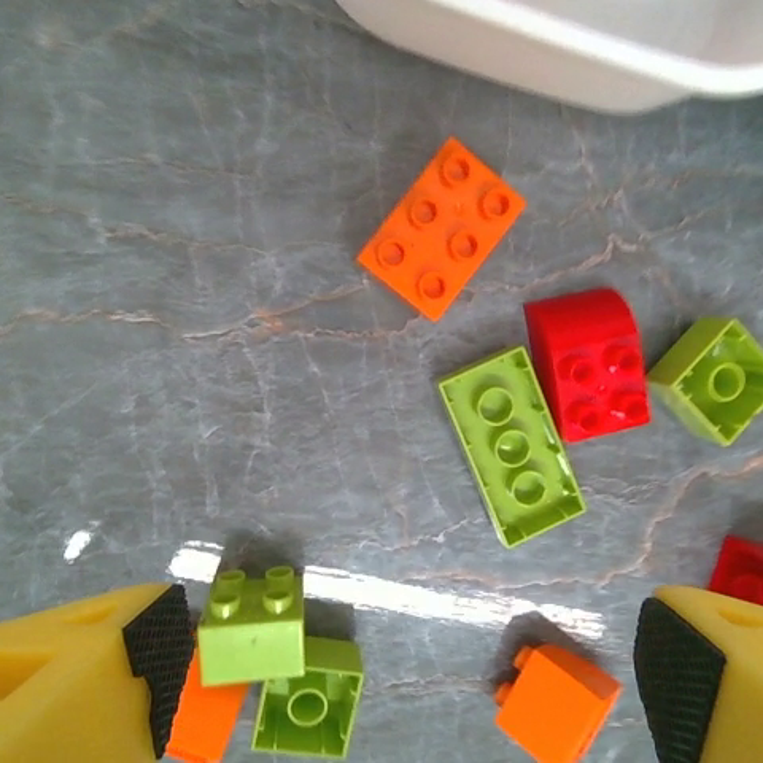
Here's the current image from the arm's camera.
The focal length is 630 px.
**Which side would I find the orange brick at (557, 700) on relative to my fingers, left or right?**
right

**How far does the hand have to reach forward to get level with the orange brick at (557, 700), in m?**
0.079 m

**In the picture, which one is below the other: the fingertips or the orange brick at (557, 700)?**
the orange brick at (557, 700)

